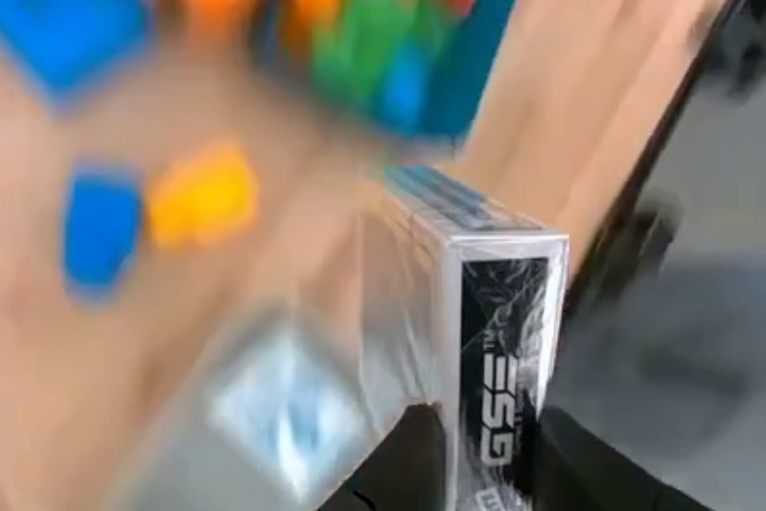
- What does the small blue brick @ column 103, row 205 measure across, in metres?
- approximately 0.036 m
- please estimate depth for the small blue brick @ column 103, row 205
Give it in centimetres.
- approximately 31.9 cm
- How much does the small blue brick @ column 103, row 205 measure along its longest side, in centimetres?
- approximately 6.7 cm
